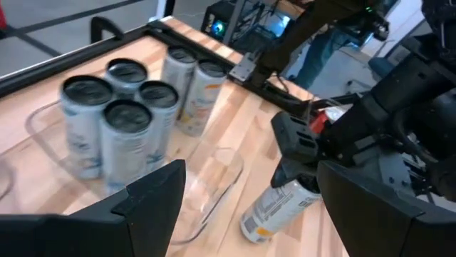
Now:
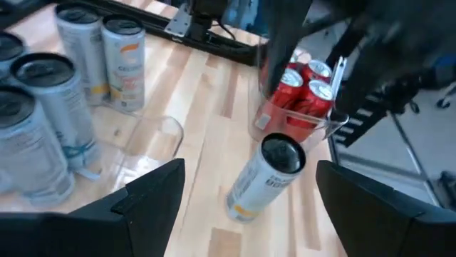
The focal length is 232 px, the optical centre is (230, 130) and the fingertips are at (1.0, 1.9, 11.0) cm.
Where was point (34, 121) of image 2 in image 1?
[148, 132]
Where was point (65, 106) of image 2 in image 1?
[163, 124]
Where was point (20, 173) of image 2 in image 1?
[120, 168]
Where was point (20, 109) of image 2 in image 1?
[143, 121]
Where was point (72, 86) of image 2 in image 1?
[173, 110]
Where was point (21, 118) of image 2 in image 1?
[142, 128]
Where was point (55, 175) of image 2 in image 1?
[137, 175]
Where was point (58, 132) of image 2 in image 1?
[151, 142]
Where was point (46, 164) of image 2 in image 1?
[137, 165]
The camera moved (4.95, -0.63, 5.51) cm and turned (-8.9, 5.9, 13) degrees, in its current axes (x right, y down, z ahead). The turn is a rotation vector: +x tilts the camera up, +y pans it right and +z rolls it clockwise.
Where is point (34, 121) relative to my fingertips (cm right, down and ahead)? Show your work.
Match in image 1: (148, 132)
Lens distortion: small
Corrected for the turn = (148, 132) rotated by (8.9, -5.9, -13) degrees = (118, 118)
Shift in x = 118 - 34 = 84 px
Pixels from centre = 118 - 230 = -112 px
Depth = (focal length * move right - pixels from centre * move ahead) / shift = (232 * 4.95 - (-112) * 5.51) / 84 = (1148.4 - (-617.12)) / 84 = 1765.52 / 84 = 21.0 cm
Right of the camera ≈ -18.0 cm
Down from the camera ≈ -0.8 cm
From the fingertips = (right, down, depth) - fingertips = (-18.0, -0.8, 21.0) - (1.0, 1.9, 11.0) = (-19.0, -2.7, 10.0) cm
Between the fingers? no
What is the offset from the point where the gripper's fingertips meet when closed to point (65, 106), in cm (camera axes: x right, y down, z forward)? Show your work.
Match in image 1: (163, 124)
Lens distortion: small
Corrected for the turn = (163, 124) rotated by (8.9, -5.9, -13) degrees = (132, 106)
Shift in x = 132 - 65 = 67 px
Pixels from centre = 132 - 230 = -98 px
Depth = (focal length * move right - pixels from centre * move ahead) / shift = (232 * 4.95 - (-98) * 5.51) / 67 = (1148.4 - (-539.98)) / 67 = 1688.38 / 67 = 25.2 cm
Right of the camera ≈ -18.1 cm
Down from the camera ≈ -2.6 cm
From the fingertips = (right, down, depth) - fingertips = (-18.1, -2.6, 25.2) - (1.0, 1.9, 11.0) = (-19.1, -4.5, 14.2) cm
Between the fingers? no
